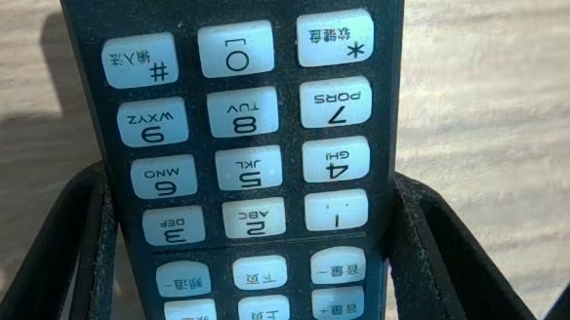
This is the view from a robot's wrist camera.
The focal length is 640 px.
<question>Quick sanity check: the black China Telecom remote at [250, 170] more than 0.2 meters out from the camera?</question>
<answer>No.</answer>
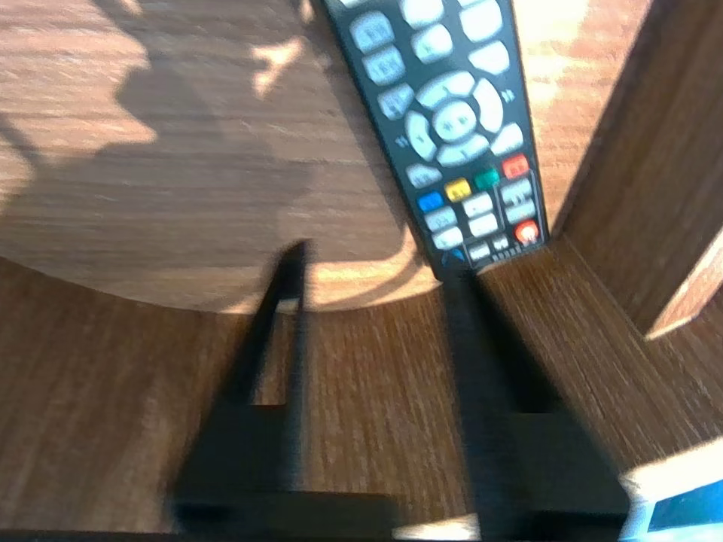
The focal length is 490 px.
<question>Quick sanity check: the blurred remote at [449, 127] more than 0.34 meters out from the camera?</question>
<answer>No.</answer>
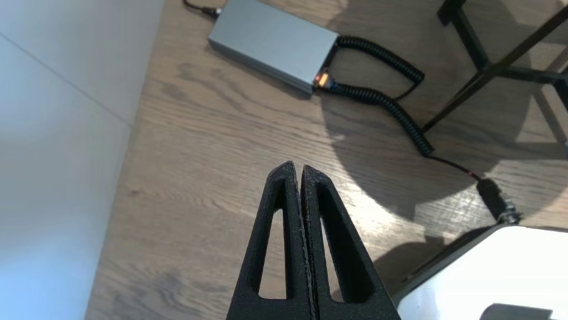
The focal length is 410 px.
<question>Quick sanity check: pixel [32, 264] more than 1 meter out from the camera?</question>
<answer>No.</answer>
